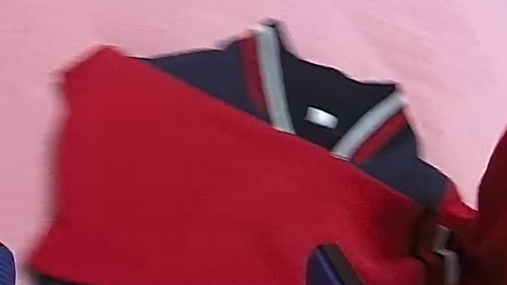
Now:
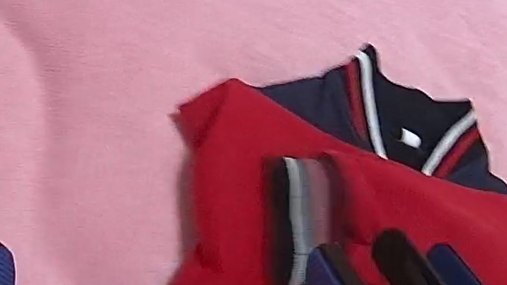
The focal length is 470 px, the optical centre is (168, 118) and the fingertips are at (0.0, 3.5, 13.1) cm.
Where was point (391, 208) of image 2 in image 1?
[293, 187]
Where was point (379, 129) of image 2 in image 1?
[285, 106]
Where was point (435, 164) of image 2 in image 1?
[354, 146]
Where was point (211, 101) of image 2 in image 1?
[86, 68]
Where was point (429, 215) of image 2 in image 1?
[340, 198]
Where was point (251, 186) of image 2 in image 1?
[123, 152]
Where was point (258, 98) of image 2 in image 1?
[140, 68]
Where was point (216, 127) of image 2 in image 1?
[88, 92]
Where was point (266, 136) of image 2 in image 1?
[145, 104]
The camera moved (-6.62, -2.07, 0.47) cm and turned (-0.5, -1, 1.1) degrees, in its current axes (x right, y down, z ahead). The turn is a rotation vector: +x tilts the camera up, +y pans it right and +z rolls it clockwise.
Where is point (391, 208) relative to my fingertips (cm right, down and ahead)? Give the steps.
Same point in image 1: (293, 187)
Lens distortion: too large to triangulate
Estimated depth ~ 25.3 cm
Right of the camera ~ 13.3 cm
Down from the camera ~ 5.3 cm
From the fingertips = (right, down, depth) - fingertips = (13.3, 5.3, 25.3) - (0.0, 3.5, 13.1) = (13.3, 1.8, 12.2) cm
If I closed now, would that point be between the fingertips? no
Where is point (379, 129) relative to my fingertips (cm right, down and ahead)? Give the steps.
Same point in image 1: (285, 106)
Lens distortion: too large to triangulate
Estimated depth ~ 30.1 cm
Right of the camera ~ 14.6 cm
Down from the camera ~ 0.7 cm
From the fingertips = (right, down, depth) - fingertips = (14.6, 0.7, 30.1) - (0.0, 3.5, 13.1) = (14.6, -2.8, 17.0) cm
If I closed now, would that point be between the fingertips? no
